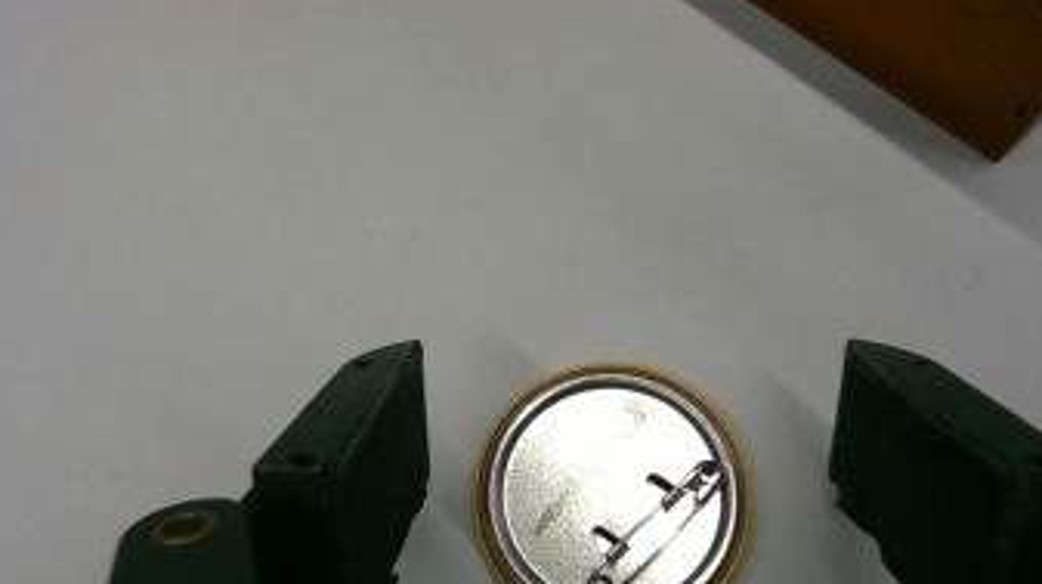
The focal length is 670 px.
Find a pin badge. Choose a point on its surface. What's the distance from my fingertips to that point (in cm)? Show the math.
Where the fingertips would meet: pixel (624, 378), depth ≈ 11.2 cm
Pin badge: pixel (613, 505), depth ≈ 10.7 cm
Ahead = object depth − fingertip depth = 10.7 − 11.2 = -0.5 cm
Right of the fingertips ≈ -0.2 cm
Down from the fingertips ≈ 2.0 cm
Straight-line distance = √(ahead² + right² + down²) = √((-0.5)² + (-0.2)² + 2.0²) = 2.1 cm
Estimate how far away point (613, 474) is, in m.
0.11
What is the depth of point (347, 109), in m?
0.15
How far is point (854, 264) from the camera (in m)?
0.13
